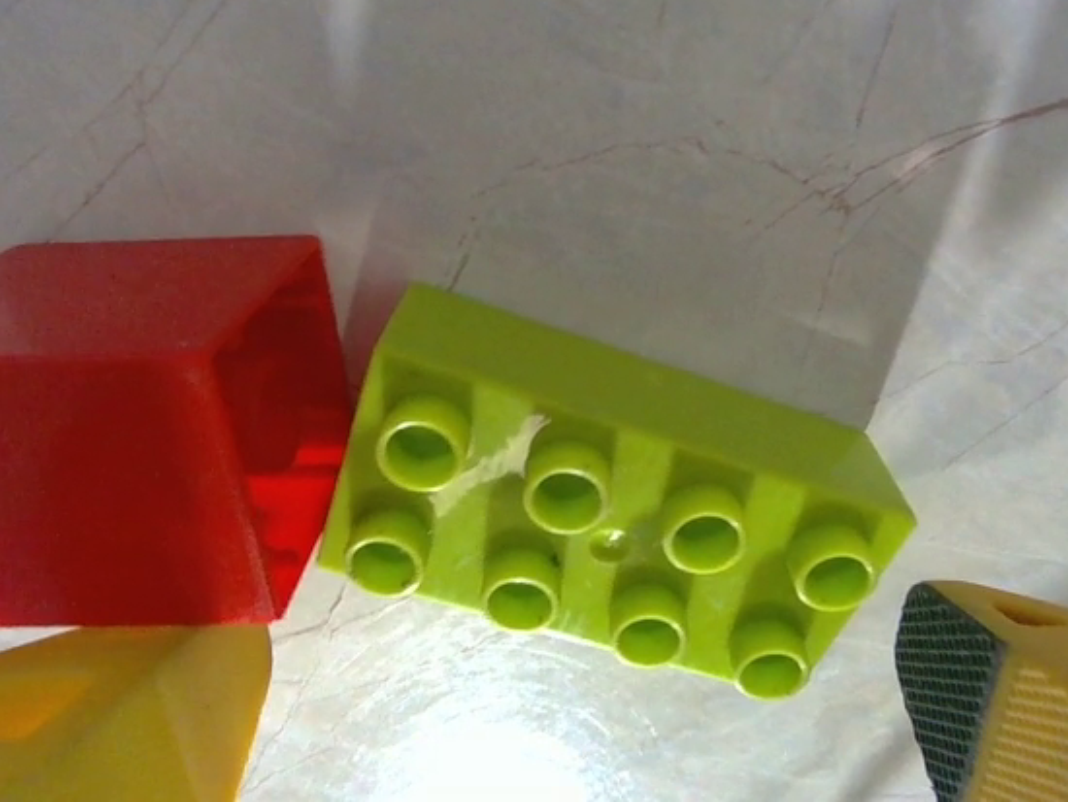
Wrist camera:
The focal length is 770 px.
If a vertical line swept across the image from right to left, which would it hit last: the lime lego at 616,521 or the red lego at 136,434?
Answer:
the red lego
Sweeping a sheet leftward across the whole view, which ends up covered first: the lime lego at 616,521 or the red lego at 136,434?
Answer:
the lime lego
